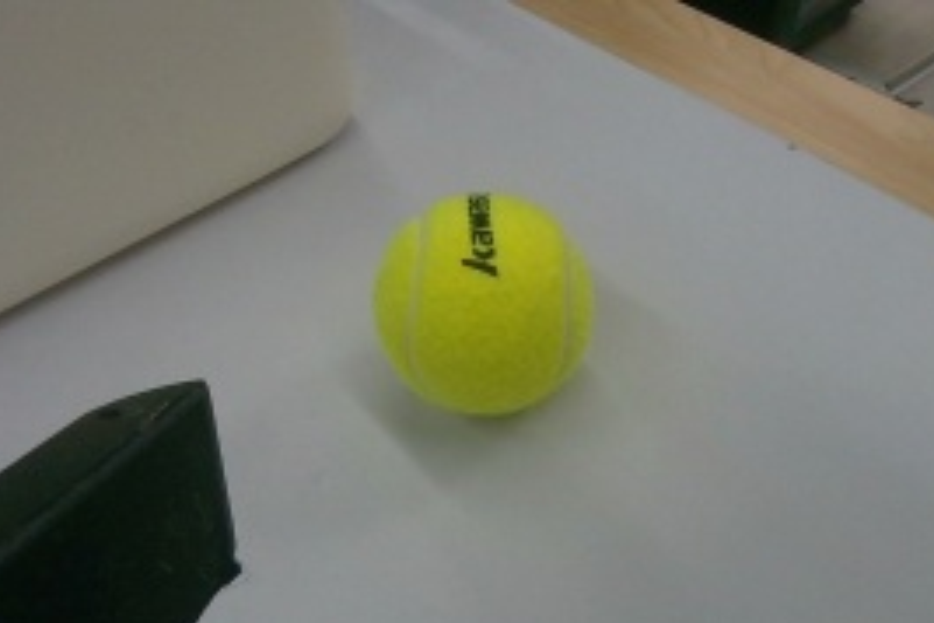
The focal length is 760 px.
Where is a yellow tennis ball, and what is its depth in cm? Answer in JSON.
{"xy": [484, 302], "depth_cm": 20.4}
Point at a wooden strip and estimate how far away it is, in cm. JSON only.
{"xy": [928, 173], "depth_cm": 36.2}
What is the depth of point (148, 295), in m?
0.286
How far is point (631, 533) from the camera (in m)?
0.227
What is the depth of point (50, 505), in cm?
6.3
